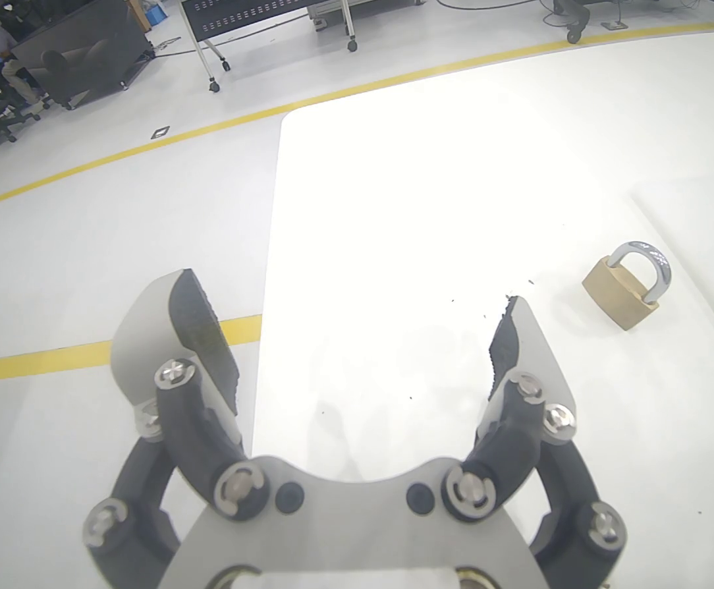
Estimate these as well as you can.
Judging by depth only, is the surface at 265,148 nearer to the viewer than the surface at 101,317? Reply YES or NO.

NO

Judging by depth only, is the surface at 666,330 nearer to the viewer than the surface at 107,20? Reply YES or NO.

YES

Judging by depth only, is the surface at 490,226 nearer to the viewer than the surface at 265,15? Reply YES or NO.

YES

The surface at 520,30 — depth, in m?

1.8 m

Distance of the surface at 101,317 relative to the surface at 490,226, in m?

1.5 m

